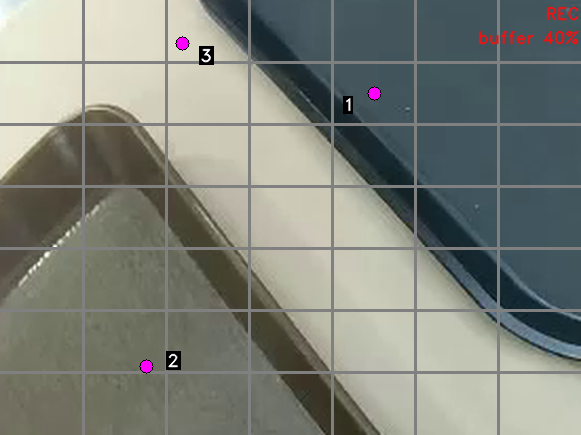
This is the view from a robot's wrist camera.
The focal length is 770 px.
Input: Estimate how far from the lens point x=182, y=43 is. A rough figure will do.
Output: around 12 inches
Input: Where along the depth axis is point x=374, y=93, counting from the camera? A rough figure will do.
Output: around 11 inches
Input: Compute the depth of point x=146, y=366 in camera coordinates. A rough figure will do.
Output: around 11 inches
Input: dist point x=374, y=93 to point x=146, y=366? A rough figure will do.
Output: around 5 inches
